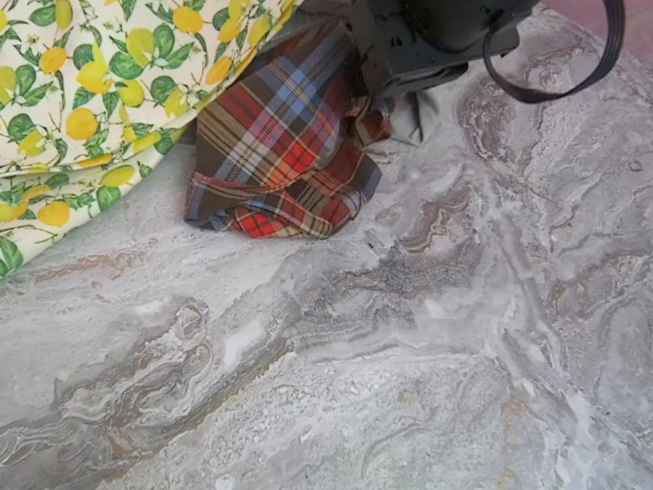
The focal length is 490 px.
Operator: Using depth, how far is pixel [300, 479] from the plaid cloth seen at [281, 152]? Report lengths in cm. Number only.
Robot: 19.8
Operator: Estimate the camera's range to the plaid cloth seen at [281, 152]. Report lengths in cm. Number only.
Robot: 34.4
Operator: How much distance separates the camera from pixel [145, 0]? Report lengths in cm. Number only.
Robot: 37.0
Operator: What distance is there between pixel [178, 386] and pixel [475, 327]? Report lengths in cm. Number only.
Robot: 20.2
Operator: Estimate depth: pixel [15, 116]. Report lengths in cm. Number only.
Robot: 34.7
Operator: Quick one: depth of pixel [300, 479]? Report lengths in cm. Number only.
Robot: 27.1
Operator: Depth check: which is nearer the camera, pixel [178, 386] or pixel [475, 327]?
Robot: pixel [178, 386]
